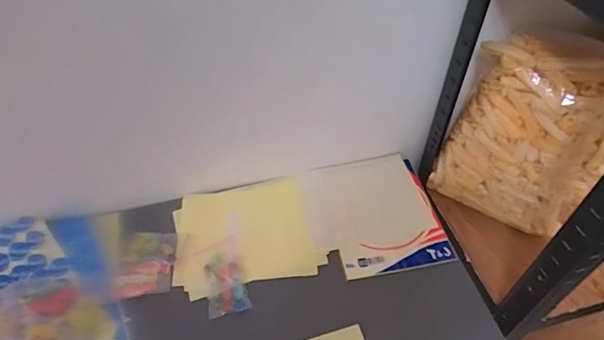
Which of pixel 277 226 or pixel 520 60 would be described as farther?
pixel 277 226

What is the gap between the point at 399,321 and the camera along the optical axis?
568mm

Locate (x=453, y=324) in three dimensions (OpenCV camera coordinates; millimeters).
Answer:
(201, 206, 560)

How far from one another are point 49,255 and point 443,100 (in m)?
0.601

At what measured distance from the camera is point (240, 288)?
56.8cm

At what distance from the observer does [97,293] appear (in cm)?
55.8

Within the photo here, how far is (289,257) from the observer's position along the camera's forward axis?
60.1cm

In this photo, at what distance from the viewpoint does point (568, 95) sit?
0.495 meters

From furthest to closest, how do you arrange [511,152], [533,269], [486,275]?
[486,275] > [511,152] > [533,269]

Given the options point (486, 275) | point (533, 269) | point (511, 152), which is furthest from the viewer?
point (486, 275)

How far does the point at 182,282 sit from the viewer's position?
1.898 feet

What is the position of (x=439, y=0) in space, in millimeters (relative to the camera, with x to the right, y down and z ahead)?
(207, -256, 634)

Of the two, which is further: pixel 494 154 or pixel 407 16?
pixel 407 16

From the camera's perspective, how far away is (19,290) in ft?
1.862

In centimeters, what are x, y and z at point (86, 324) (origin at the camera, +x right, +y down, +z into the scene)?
(-27.4, 19.6, 53.4)

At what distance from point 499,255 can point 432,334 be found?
170mm

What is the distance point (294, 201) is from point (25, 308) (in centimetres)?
38.9

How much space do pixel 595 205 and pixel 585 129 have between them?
0.595 feet

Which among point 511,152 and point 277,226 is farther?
point 277,226

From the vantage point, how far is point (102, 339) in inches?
20.67

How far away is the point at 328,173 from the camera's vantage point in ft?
2.338

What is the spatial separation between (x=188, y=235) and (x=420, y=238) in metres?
0.346

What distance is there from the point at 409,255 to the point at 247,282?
0.235 metres
